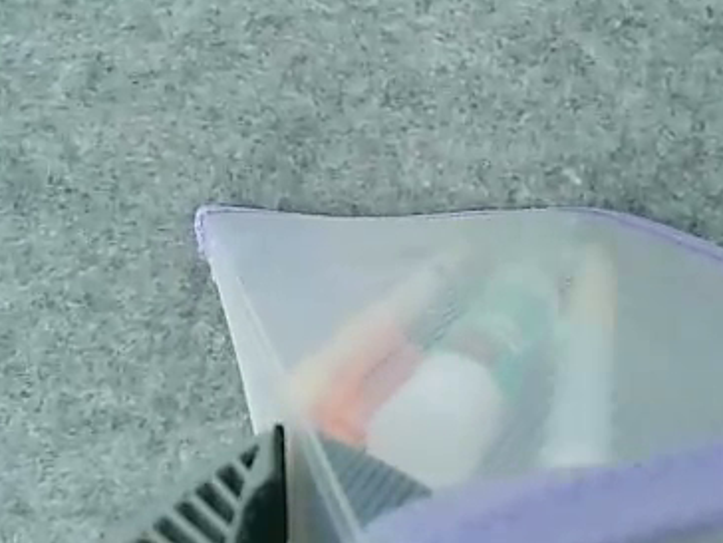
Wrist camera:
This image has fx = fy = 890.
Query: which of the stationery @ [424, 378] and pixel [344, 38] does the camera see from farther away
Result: Pixel [344, 38].
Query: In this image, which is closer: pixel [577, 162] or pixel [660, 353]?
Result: Pixel [660, 353].
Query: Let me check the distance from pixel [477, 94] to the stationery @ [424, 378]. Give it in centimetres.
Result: 14.1 centimetres.
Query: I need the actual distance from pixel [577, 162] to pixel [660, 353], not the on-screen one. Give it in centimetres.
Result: 11.6 centimetres.
